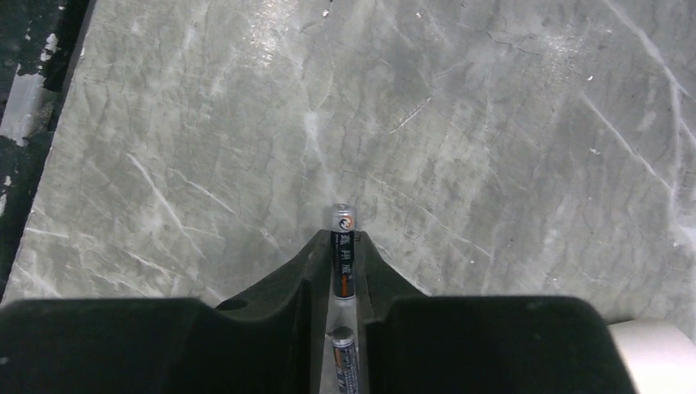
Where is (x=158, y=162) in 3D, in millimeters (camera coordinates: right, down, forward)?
(-81, -13, 147)

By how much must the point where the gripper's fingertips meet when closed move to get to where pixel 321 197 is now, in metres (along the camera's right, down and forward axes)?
(-0.008, -0.018, 0.001)

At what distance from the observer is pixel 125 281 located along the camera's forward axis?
0.157 metres

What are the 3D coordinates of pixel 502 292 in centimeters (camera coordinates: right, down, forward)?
(6.6, 4.3, 15.9)

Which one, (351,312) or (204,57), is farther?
(351,312)

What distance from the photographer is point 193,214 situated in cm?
15.1

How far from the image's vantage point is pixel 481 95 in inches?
5.59

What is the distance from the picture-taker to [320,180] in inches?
5.85

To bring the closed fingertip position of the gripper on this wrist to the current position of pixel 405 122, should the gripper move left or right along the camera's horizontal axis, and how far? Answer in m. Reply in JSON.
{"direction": "right", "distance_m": 0.027}

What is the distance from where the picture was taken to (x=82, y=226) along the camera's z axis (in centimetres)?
15.2

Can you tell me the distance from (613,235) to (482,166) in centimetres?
6.7

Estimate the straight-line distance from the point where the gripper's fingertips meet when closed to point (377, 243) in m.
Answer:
0.016

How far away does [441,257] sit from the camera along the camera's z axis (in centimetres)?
15.5

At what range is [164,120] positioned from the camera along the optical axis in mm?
144

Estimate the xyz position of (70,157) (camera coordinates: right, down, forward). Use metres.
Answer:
(-0.118, -0.016, 0.146)

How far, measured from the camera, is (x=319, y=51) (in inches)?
5.46

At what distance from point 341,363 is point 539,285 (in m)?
0.095

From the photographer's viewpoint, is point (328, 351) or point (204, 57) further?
point (328, 351)

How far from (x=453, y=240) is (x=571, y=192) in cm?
5.4

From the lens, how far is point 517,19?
0.137m

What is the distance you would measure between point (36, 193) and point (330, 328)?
0.139m

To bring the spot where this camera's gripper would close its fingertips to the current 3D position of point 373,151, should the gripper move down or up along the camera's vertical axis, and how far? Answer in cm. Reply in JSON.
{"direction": "up", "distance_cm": 3.7}

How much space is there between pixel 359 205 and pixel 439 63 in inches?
2.56

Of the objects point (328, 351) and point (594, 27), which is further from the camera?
point (328, 351)

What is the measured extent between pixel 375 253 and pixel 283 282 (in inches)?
1.39
